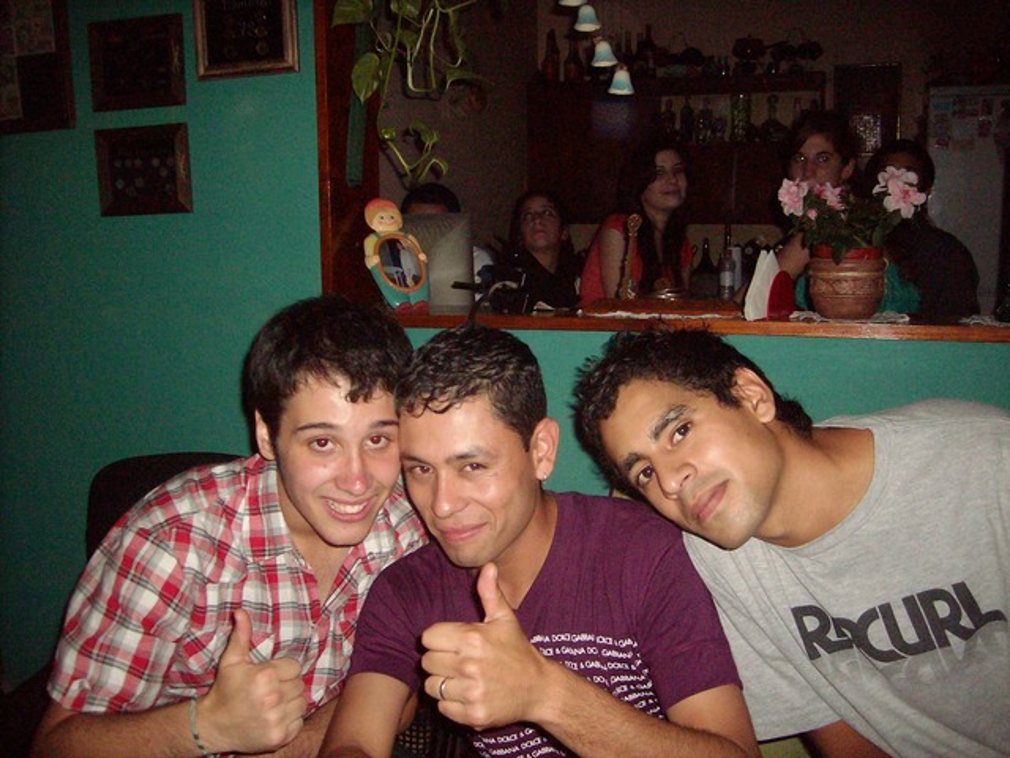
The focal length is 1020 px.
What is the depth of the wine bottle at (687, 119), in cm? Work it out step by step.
Endpoints: (687, 96), (687, 142)
True span ≈ 25.0 cm
Apparent span = 142 − 96 = 46 px
Distance = focal length × true span ÷ apparent span = 1020 × 25.0 ÷ 46 = 554.3 cm
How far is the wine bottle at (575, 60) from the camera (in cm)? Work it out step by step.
Endpoints: (574, 40), (573, 81)
True span ≈ 23.0 cm
Apparent span = √((574 − 573)² + (81 − 40)²) = 41 px
Distance = focal length × true span ÷ apparent span = 1020 × 23.0 ÷ 41 = 572.2 cm
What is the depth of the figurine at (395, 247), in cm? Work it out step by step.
Endpoints: (367, 203), (427, 309)
True span ≈ 33.7 cm
Apparent span = √((427 − 367)² + (309 − 203)²) = 122 px
Distance = focal length × true span ÷ apparent span = 1020 × 33.7 ÷ 122 = 281.8 cm
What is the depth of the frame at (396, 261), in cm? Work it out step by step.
Endpoints: (367, 203), (427, 309)
True span ≈ 33.7 cm
Apparent span = √((427 − 367)² + (309 − 203)²) = 122 px
Distance = focal length × true span ÷ apparent span = 1020 × 33.7 ÷ 122 = 281.8 cm
